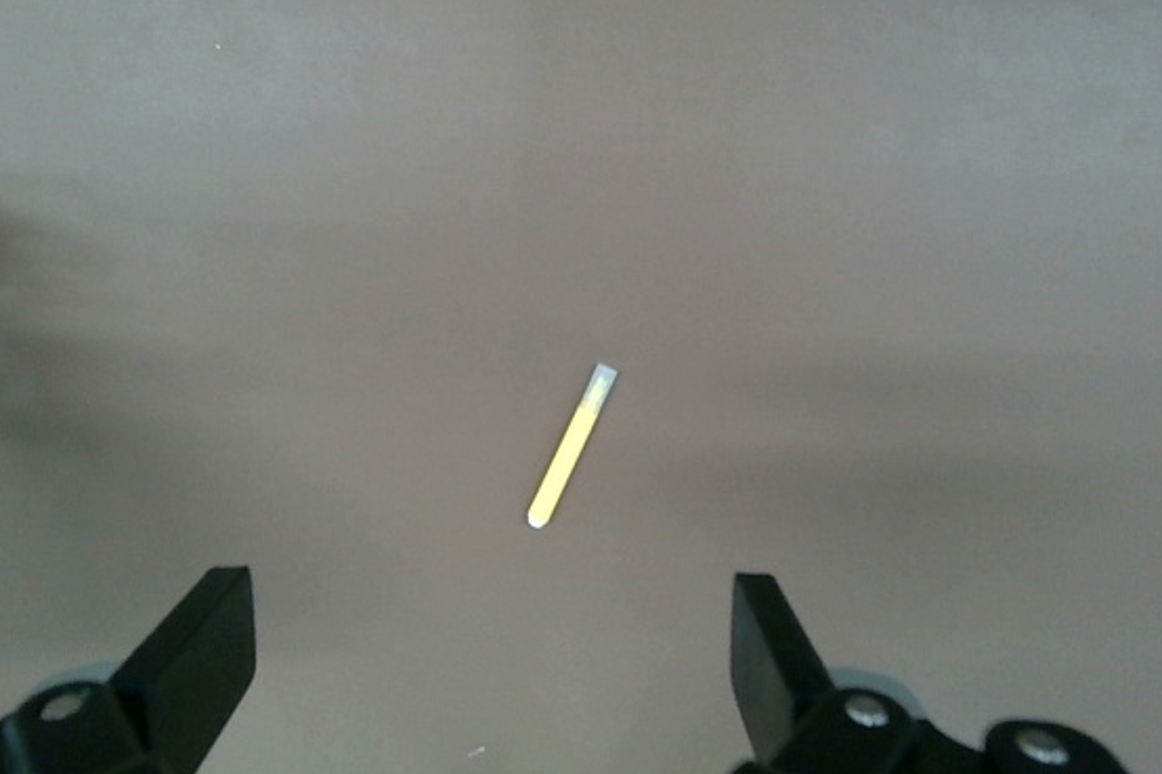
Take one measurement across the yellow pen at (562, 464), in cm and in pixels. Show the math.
Actual size ~ 13.4 cm
Opposite edges: (533, 528), (608, 366)
Size in pixels = sqrt((608 - 533)**2 + (528 - 366)**2) = 179 px
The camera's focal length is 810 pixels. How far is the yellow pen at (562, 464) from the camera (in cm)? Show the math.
Distance = focal length * actual size / size in pixels = 810 * 13.4 / 179 = 60.6 cm
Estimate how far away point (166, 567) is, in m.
0.612
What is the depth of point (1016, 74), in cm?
55.4
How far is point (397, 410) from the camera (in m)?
0.594
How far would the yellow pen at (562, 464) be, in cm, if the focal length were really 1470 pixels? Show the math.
Distance = focal length * actual size / size in pixels = 1470 * 13.4 / 179 = 110.0 cm
